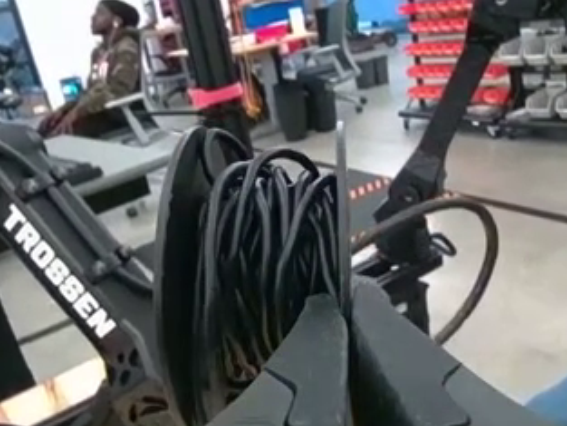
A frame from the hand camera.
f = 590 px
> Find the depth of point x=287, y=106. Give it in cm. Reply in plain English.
The z-distance from the camera to point x=287, y=106 is 494.9 centimetres.
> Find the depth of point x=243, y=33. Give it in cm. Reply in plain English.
The z-distance from the camera to point x=243, y=33 is 528.1 centimetres.
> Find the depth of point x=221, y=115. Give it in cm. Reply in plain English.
The z-distance from the camera to point x=221, y=115 is 62.4 centimetres.
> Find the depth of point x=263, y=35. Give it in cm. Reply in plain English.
The z-distance from the camera to point x=263, y=35 is 517.4 centimetres.
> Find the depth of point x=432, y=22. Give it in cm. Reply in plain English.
The z-distance from the camera to point x=432, y=22 is 393.9 centimetres.
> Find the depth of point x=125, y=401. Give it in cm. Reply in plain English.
The z-distance from the camera to point x=125, y=401 is 34.1 centimetres.
